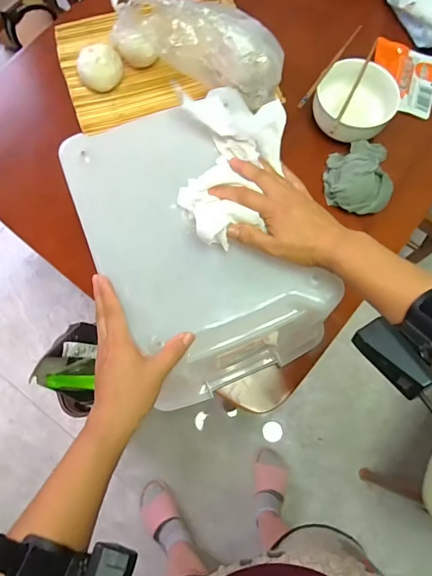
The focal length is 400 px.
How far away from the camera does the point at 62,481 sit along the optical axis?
0.340 meters

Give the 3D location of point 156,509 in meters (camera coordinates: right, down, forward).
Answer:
(-0.179, 0.661, 1.205)

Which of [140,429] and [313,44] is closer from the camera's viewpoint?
[313,44]

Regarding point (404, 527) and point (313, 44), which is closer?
point (313, 44)

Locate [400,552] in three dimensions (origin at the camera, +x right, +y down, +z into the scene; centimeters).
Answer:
(54.8, 78.5, 119.8)

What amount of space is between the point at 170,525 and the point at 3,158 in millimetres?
1068

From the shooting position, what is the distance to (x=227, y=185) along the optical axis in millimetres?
468

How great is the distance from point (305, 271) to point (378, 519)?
113.4cm

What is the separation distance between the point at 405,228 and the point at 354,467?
89.3cm

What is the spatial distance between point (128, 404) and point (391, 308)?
0.858 ft

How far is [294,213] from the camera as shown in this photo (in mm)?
436

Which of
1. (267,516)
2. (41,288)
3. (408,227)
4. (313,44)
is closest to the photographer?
(408,227)

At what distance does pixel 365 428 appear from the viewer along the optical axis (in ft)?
4.217

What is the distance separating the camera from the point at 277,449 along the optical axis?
127.9 cm

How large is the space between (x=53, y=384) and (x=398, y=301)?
0.857 meters

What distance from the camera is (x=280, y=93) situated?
792mm

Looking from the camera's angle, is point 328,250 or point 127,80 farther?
point 127,80

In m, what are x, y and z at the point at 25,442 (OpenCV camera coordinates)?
(-0.603, 0.488, 1.275)

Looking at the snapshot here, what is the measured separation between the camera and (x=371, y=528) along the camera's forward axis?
1.236m

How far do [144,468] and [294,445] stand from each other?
1.596ft

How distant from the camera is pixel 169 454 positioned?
4.271 feet

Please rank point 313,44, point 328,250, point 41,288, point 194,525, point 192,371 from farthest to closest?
point 41,288
point 194,525
point 313,44
point 192,371
point 328,250

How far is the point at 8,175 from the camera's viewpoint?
72.3 centimetres
